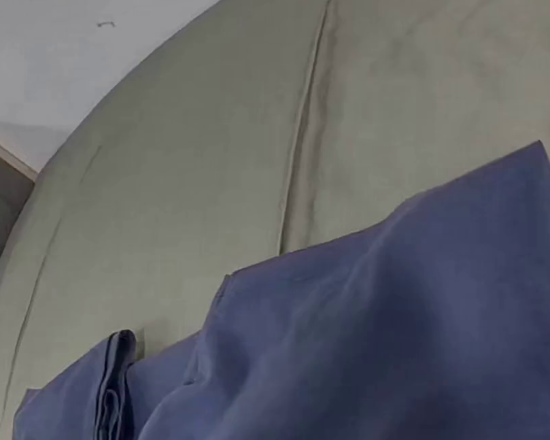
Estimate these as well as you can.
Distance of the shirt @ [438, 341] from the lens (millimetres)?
110
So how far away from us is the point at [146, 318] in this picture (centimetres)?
27.9
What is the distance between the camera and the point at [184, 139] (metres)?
0.427
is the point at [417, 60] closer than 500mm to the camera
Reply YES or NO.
YES.
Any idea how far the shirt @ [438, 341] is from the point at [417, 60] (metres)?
0.230
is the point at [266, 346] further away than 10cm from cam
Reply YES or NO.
YES.
